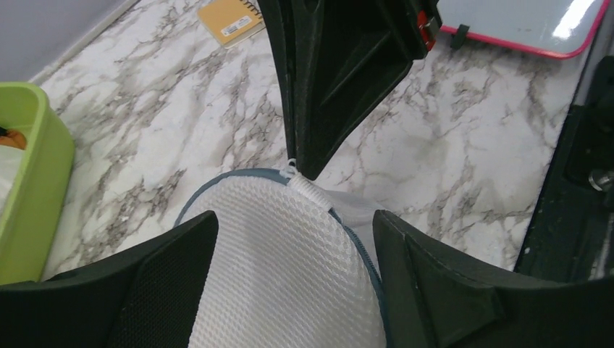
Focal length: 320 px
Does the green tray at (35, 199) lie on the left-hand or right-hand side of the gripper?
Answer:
left
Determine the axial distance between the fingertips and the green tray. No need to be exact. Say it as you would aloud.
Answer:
twelve centimetres
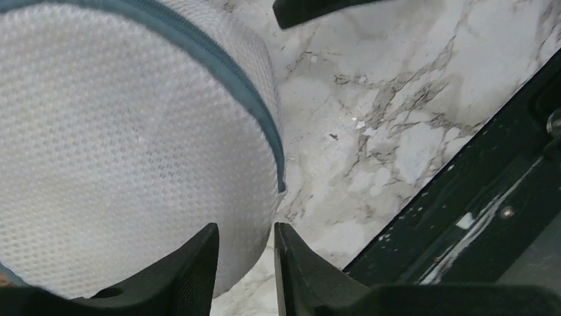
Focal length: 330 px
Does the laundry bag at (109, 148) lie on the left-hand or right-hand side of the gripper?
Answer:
left
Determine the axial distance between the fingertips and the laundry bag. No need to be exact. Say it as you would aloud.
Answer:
three centimetres
